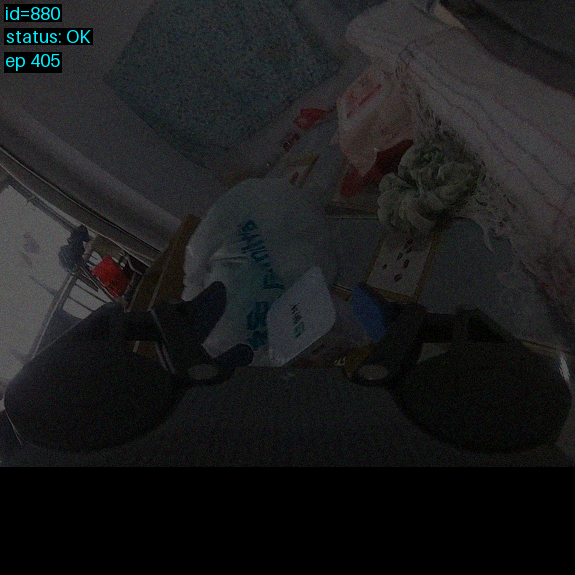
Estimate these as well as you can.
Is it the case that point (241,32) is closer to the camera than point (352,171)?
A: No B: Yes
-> A: No
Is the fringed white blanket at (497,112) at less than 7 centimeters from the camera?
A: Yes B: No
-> B: No
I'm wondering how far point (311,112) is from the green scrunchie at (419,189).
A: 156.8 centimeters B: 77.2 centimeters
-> A: 156.8 centimeters
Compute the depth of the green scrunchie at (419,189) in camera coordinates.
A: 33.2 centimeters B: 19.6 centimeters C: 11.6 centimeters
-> B: 19.6 centimeters
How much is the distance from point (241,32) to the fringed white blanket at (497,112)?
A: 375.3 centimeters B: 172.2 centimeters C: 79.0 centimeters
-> B: 172.2 centimeters
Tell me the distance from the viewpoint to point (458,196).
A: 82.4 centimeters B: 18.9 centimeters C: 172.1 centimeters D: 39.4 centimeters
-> B: 18.9 centimeters
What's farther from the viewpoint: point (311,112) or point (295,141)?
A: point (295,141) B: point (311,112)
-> A: point (295,141)
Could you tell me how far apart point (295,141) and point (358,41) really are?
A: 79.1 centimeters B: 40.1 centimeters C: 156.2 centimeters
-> C: 156.2 centimeters
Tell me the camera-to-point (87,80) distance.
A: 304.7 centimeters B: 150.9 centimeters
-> B: 150.9 centimeters
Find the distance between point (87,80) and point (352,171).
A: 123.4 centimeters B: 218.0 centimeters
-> B: 218.0 centimeters
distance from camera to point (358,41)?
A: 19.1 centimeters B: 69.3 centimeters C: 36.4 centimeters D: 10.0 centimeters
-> C: 36.4 centimeters
